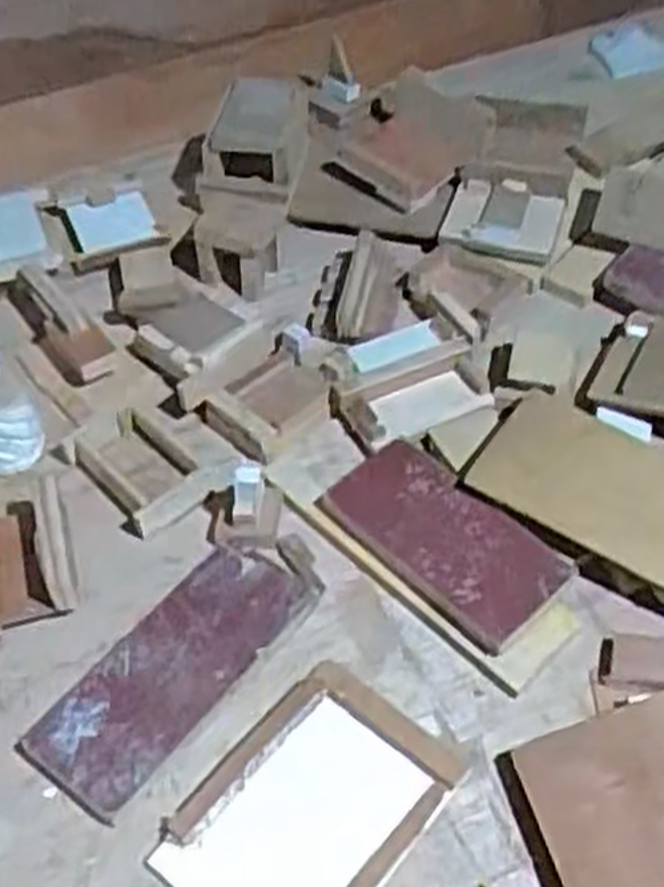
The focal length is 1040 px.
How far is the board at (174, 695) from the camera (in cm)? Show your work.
Endpoints: (268, 559), (59, 787)
True size ≈ 22.6 cm
Size in the image = sqrt((268 - 59)^2 + (787 - 559)^2) = 309 px
Distance = focal length * true size / size in the image = 1040 * 22.6 / 309 = 76.1 cm
